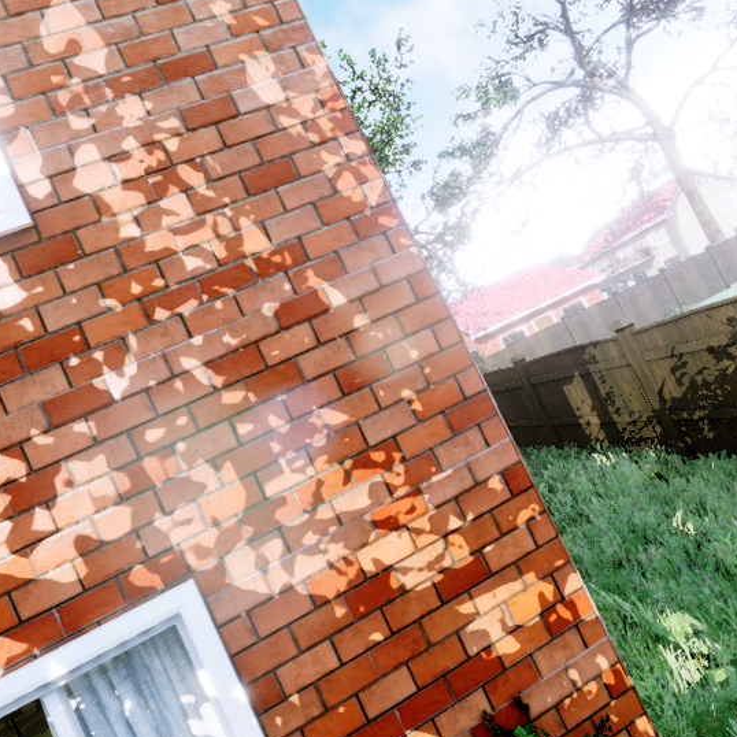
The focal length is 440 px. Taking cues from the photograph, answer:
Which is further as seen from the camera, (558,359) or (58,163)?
(558,359)

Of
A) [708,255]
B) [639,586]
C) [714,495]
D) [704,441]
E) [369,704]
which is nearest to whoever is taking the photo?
[369,704]

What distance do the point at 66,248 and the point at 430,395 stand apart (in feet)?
5.55

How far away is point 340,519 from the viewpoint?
1856 millimetres

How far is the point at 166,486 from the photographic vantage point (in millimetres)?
1734

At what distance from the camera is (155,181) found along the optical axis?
1915 millimetres

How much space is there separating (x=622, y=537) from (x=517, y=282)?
100ft

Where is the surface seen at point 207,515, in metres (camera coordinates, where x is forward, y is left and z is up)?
(1.75, 0.67, -0.61)

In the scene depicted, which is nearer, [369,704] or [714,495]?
[369,704]

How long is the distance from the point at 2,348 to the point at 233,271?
97 cm

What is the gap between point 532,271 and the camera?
114ft

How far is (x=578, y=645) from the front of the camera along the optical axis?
199 centimetres

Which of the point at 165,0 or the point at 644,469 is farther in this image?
the point at 644,469

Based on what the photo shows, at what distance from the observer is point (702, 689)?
11.5 feet

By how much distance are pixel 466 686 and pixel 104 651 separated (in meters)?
1.48

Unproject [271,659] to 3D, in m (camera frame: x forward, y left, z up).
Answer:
(1.72, 0.40, -1.18)

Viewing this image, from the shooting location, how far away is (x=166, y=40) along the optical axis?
202 cm

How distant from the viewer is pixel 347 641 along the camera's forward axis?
179 centimetres

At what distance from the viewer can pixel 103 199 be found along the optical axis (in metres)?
1.86

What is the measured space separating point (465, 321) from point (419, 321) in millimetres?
29254

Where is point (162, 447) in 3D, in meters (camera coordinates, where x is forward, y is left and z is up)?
(1.75, 0.85, -0.33)

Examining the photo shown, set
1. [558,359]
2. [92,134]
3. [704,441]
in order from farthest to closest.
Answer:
1. [558,359]
2. [704,441]
3. [92,134]

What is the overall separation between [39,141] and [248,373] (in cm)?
133
